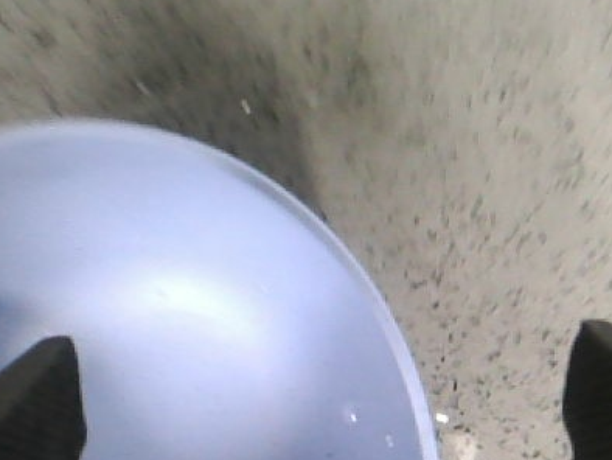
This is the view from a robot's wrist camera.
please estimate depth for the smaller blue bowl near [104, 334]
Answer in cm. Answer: 22.4 cm.
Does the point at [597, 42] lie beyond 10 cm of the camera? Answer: Yes.
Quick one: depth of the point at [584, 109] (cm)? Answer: 21.8 cm.
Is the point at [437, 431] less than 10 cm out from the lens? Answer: No.
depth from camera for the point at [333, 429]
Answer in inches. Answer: 8.0 in.
